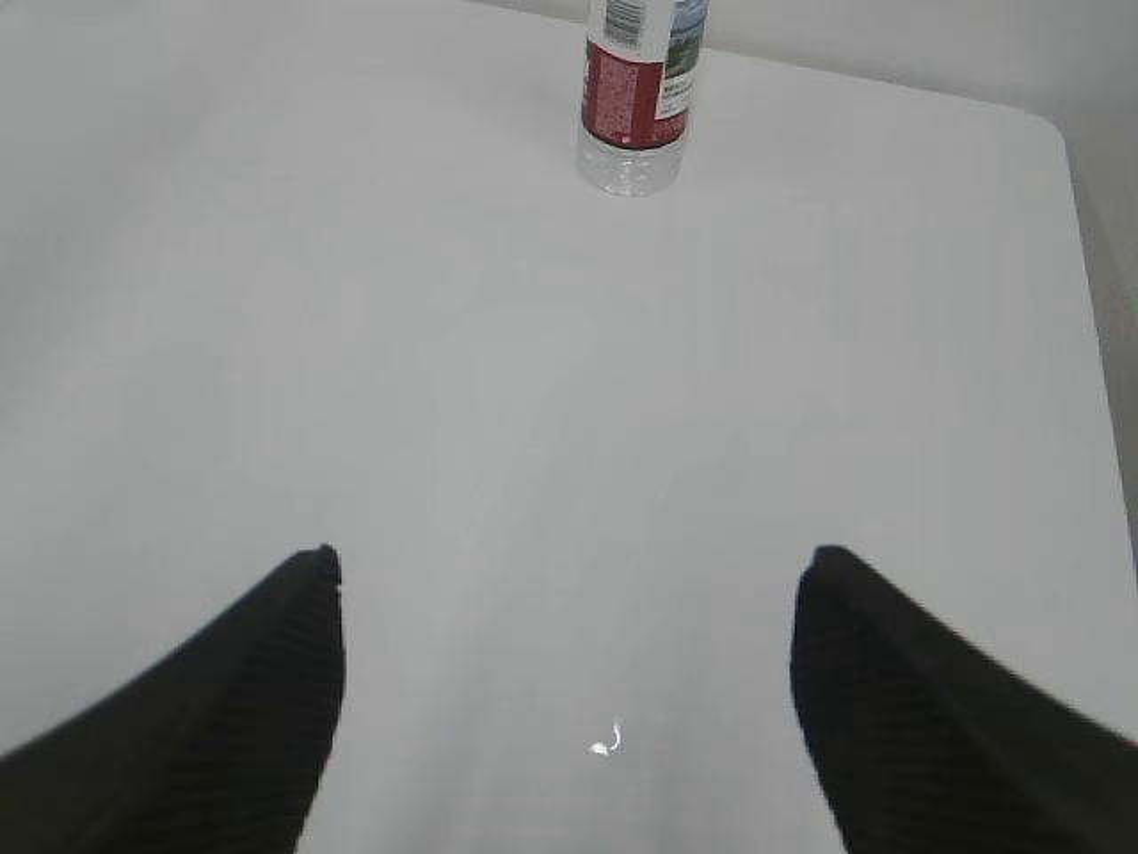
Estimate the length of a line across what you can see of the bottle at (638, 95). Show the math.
True size ≈ 5.8 cm
Edges: (585, 90), (690, 100)
Size in pixels = √((690 - 585)² + (100 - 90)²) = 105 px
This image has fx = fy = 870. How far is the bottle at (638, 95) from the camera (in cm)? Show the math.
Depth = focal length · true size / size in pixels = 870 · 5.8 / 105 = 48.1 cm
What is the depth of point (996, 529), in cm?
39.1
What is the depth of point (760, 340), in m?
0.45
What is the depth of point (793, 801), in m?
0.32
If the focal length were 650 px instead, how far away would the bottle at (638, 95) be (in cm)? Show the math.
Depth = focal length · true size / size in pixels = 650 · 5.8 / 105 = 35.9 cm
